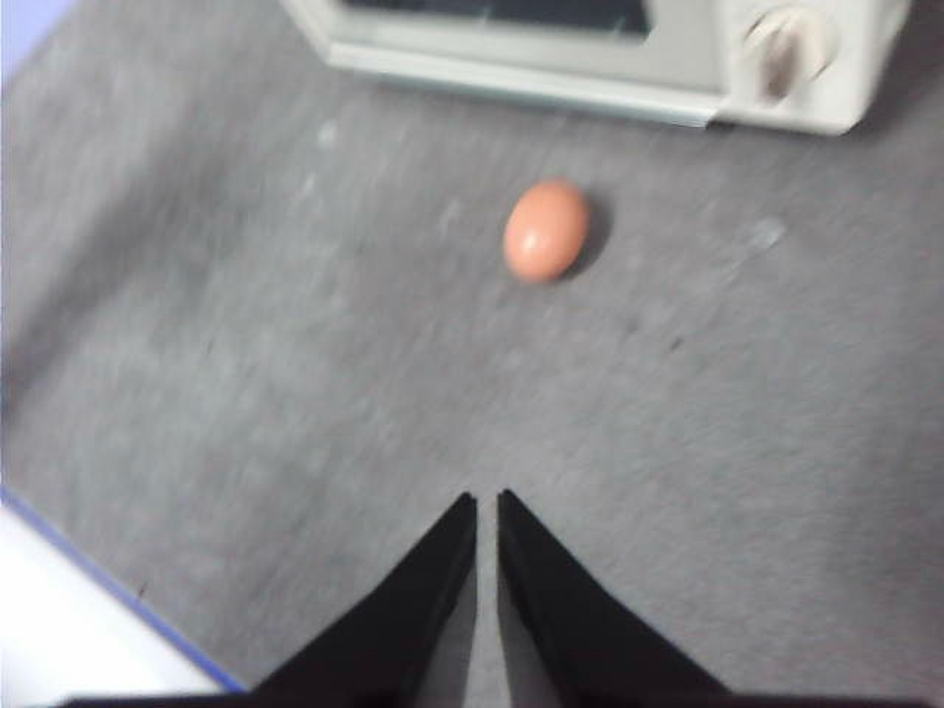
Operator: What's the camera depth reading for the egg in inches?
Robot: approx. 14.0 inches
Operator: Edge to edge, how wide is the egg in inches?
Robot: approx. 1.7 inches
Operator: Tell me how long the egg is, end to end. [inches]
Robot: approx. 2.4 inches
